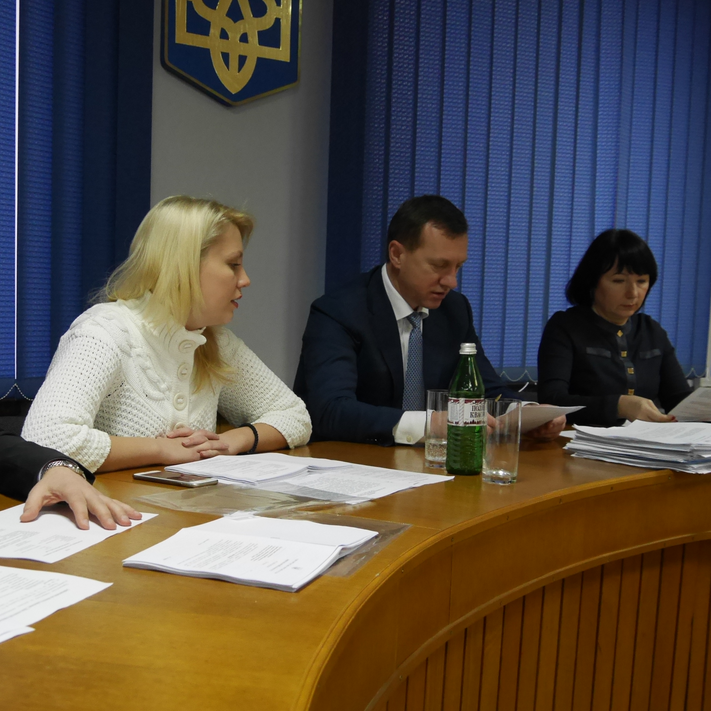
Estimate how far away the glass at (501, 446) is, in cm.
175.8
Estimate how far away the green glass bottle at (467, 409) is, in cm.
182.7
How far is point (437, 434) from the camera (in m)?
1.885
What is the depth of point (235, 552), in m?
1.204
